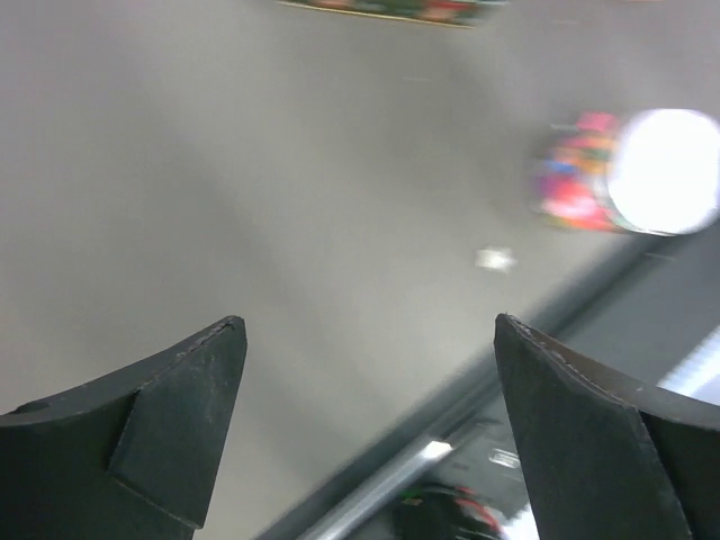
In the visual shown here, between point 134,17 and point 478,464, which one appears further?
point 478,464

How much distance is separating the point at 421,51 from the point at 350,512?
1.281 ft

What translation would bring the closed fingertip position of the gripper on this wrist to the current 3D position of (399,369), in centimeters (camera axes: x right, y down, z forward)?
(2.8, 6.5, 22.7)

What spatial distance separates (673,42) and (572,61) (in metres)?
0.12

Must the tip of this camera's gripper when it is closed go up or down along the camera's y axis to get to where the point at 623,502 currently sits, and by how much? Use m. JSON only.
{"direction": "down", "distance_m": 0.020}

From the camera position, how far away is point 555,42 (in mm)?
385

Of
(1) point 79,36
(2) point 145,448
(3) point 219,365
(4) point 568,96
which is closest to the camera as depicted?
(2) point 145,448

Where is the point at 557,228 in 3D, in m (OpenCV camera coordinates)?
(0.176, -0.038, 0.402)

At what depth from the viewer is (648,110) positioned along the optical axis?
414mm

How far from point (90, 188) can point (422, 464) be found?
1.132ft

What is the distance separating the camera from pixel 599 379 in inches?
3.53

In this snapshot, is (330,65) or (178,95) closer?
(178,95)

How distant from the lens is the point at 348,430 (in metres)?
0.37

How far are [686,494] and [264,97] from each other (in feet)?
1.11

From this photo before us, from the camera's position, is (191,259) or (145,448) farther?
(191,259)

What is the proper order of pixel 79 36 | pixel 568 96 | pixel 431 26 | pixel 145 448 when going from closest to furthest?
pixel 145 448 → pixel 79 36 → pixel 431 26 → pixel 568 96

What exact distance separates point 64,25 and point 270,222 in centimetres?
19.1

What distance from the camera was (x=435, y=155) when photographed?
368mm

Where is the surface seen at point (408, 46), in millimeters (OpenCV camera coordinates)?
(35, -182, 355)

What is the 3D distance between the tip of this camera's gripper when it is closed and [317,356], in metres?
0.22

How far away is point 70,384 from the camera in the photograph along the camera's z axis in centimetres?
31.7

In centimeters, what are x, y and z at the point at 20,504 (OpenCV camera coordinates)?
(-4.6, 3.1, 5.8)

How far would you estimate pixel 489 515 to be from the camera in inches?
15.78

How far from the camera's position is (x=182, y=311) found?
1.086ft

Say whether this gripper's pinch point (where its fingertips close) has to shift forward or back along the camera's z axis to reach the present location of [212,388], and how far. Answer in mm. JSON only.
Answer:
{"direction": "back", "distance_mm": 31}

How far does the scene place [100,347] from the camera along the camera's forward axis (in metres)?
0.32

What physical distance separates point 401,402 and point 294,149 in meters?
0.23
